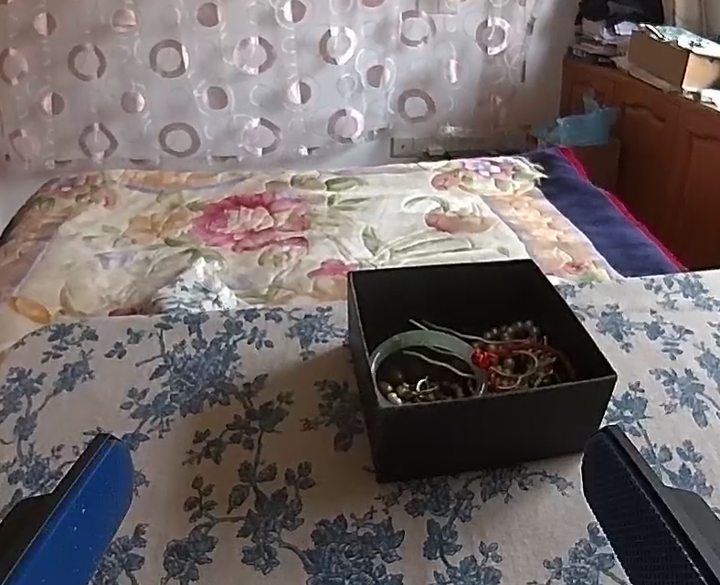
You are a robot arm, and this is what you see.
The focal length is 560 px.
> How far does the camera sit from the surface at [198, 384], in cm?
It's about 35.2 cm away.
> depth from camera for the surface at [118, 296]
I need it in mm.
It's 953 mm away.
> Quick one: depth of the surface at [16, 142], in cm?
189.3 cm or so.
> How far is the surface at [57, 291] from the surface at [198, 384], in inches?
approx 28.1 in
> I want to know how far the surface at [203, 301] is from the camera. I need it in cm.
90.2 cm, roughly.
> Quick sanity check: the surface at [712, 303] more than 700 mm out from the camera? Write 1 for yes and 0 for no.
0
